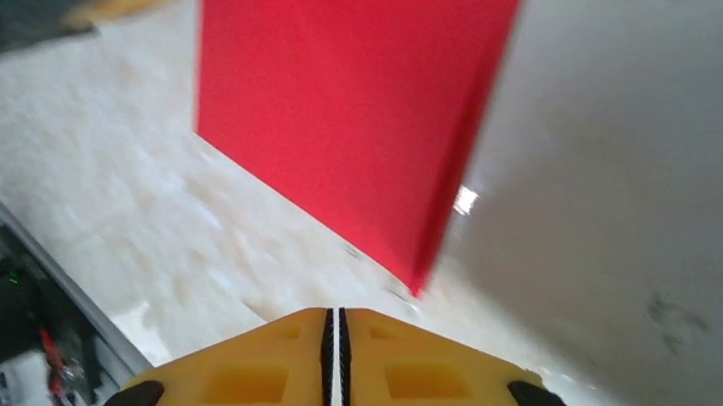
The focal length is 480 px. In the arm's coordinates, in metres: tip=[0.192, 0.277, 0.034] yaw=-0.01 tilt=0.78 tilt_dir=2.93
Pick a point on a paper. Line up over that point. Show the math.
Paper: pixel (359, 72)
Spot straight below the gripper: (415, 276)
Offset right in the picture ≈ -0.017 m
Offset up in the picture ≈ 0.046 m
Picture right, in the arm's axes = (cos(yaw), sin(yaw)) = (cos(-0.01), sin(-0.01)) = (1.000, -0.010)
Picture up, in the arm's axes = (-sin(yaw), cos(yaw)) = (0.010, 1.000)
Move = offset right * picture right + offset up * picture up = -0.017 * (1.000, -0.010) + 0.046 * (0.010, 1.000) = (-0.017, 0.046) m
Target = tip + move = (0.192, 0.277) + (-0.017, 0.046) = (0.175, 0.323) m
Length of the move = sqrt((-0.017)^2 + 0.046^2) = 0.049 m
Lined up to begin with (within 0.02 m)? 0.049 >= 0.02, so no
